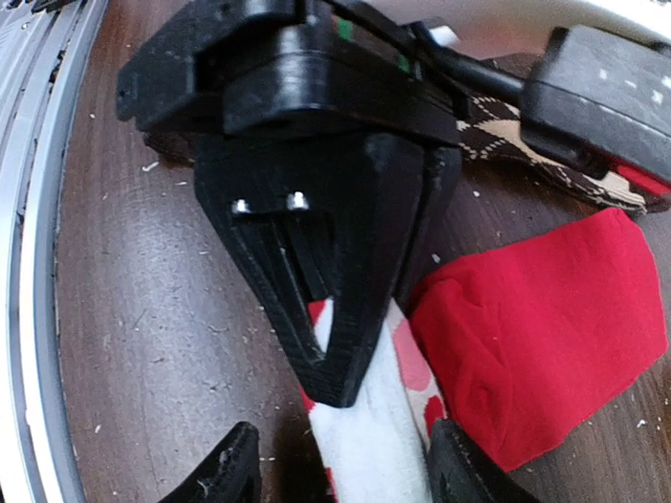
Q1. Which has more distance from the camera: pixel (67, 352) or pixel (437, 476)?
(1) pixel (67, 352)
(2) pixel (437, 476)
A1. 1

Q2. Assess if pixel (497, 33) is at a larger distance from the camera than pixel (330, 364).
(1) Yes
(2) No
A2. 2

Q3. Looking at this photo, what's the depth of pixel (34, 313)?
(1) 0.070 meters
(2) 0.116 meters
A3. 2

